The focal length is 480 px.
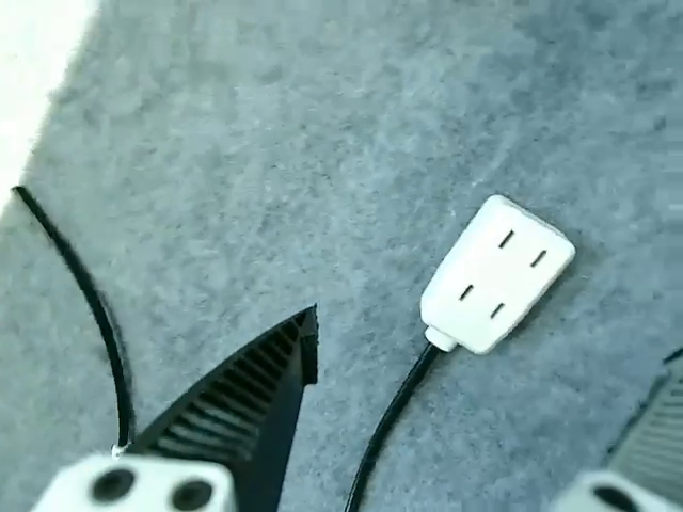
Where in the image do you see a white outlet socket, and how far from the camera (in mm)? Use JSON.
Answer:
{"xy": [498, 273], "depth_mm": 154}

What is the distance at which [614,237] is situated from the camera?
16.2 cm

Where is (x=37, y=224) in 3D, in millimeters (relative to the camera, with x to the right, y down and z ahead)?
(-128, -13, 205)

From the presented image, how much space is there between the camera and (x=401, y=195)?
17.1 cm

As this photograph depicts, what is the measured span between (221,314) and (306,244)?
49 mm

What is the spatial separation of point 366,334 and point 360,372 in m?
0.017

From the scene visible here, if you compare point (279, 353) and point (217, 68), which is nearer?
point (279, 353)

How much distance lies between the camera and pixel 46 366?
0.739 feet

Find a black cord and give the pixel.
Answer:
(390, 421)

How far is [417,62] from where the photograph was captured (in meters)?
0.158

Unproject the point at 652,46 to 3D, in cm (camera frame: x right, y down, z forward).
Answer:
(9.3, -6.3, 14.4)

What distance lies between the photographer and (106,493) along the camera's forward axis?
7.2 centimetres

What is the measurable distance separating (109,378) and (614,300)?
210 millimetres

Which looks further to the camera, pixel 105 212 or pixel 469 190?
pixel 105 212

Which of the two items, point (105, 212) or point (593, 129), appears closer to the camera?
point (593, 129)

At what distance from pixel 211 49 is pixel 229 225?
0.063 m

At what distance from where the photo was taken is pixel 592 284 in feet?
0.550

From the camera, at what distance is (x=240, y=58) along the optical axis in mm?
170

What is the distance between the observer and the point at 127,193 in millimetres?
193
